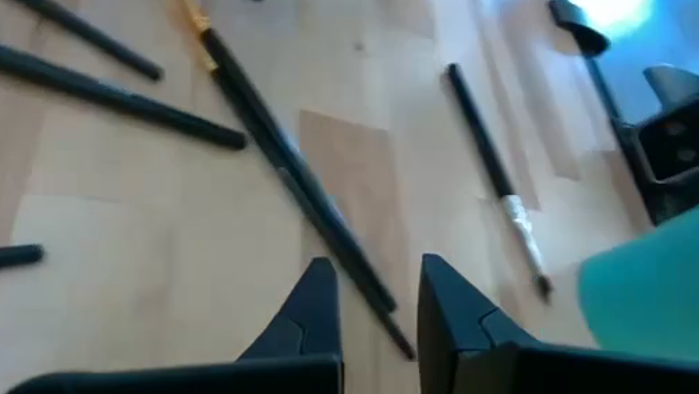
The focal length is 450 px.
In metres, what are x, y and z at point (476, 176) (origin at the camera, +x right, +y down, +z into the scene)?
(0.062, -0.010, 0.225)

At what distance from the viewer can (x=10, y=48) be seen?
137 millimetres

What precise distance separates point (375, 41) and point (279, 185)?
11.1 centimetres

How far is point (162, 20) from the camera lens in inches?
6.96

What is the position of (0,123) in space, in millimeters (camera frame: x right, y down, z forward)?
(-106, -22, 130)

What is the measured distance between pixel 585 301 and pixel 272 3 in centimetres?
20.3

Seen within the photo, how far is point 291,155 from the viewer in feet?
0.567

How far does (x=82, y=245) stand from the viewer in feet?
0.413

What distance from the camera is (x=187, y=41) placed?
0.178 meters

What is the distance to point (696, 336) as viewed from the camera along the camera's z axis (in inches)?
7.21

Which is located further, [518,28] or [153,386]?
[518,28]

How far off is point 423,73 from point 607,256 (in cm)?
12.8

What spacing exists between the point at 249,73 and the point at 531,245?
0.149 m

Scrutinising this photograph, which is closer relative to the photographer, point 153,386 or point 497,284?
point 153,386

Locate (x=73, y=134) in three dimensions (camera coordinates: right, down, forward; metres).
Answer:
(-0.089, -0.020, 0.139)

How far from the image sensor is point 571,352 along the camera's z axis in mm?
41

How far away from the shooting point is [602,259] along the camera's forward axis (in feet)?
0.726

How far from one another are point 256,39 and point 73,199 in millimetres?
105

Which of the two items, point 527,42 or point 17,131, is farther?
point 527,42

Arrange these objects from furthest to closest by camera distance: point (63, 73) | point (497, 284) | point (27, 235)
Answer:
point (497, 284)
point (63, 73)
point (27, 235)

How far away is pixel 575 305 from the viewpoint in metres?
0.215

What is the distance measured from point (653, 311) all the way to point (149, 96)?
0.717 feet

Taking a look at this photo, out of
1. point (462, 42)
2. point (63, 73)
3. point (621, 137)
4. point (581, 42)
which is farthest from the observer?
point (581, 42)
